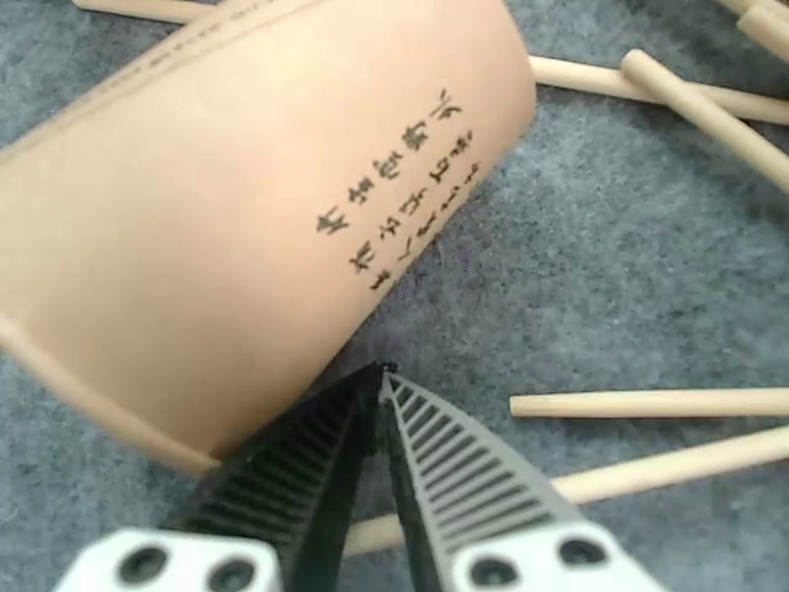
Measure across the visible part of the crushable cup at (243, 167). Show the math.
Real size ≈ 5.5 cm
Opposite edges: (126, 67), (388, 290)
Apparent size = √((388 - 126)² + (290 - 67)²) = 344 px
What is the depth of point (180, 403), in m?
0.08
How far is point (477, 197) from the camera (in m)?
0.14
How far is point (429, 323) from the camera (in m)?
0.14
